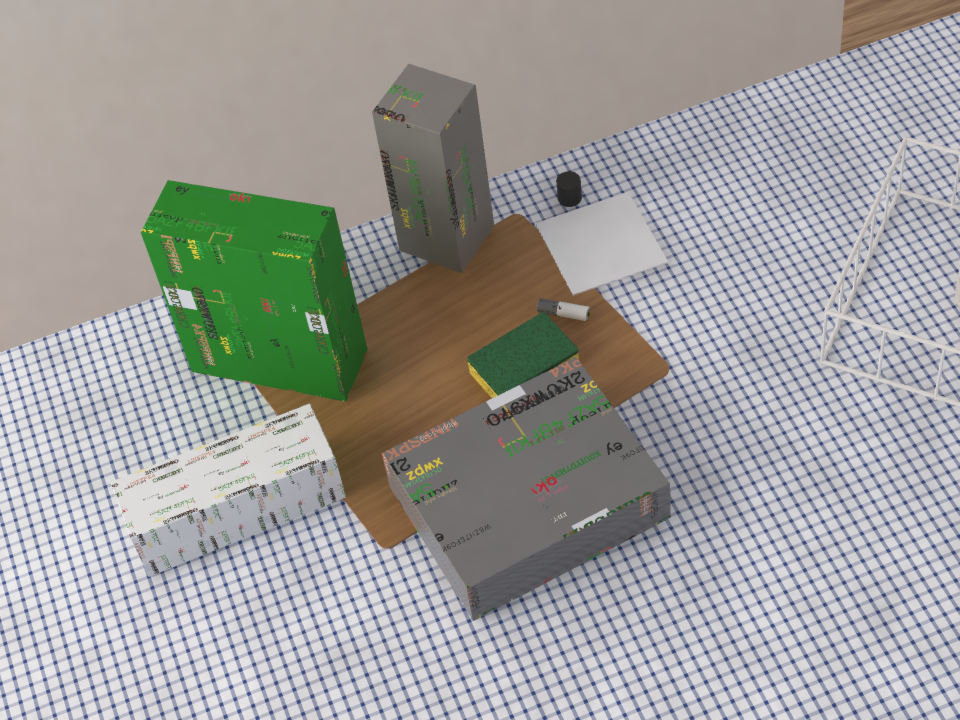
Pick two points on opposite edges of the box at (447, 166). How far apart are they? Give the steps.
Real size: about 10.0 cm
Edges: (384, 175), (485, 161)
Size in the image = sqrt((485 - 384)^2 + (175 - 161)^2) = 102 px
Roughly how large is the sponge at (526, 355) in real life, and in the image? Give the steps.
Real size: about 9.4 cm
Edges: (479, 383), (563, 334)
Size in the image = sqrt((563 - 479)^2 + (383 - 334)^2) = 97 px
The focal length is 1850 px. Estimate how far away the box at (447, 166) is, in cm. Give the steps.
Depth = focal length * real size / size in the image = 1850 * 10.0 / 102 = 181.4 cm
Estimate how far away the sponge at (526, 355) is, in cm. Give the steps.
Depth = focal length * real size / size in the image = 1850 * 9.4 / 97 = 179.3 cm
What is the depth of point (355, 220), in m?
2.417
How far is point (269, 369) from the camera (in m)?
1.759
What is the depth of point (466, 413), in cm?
167.4
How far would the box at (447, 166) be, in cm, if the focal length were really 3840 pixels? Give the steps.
Depth = focal length * real size / size in the image = 3840 * 10.0 / 102 = 376.5 cm
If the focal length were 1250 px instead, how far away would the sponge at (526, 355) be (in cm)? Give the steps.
Depth = focal length * real size / size in the image = 1250 * 9.4 / 97 = 121.1 cm
